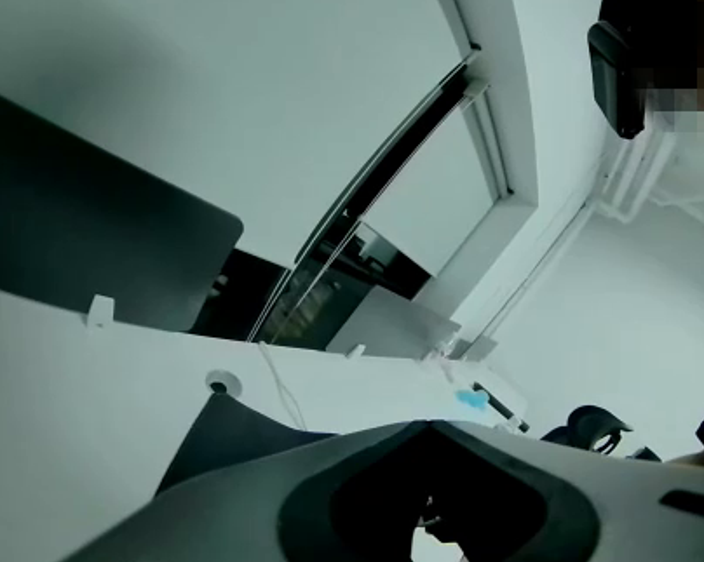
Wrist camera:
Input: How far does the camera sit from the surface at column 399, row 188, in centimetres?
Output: 85.3 centimetres
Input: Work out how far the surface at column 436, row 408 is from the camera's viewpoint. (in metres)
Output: 0.854 metres
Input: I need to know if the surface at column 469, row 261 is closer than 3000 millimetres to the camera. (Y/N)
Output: Y
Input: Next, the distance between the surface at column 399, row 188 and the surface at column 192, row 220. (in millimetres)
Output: 653 millimetres
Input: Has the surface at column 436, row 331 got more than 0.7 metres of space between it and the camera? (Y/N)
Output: Y
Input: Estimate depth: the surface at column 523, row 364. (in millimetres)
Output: 1949 millimetres
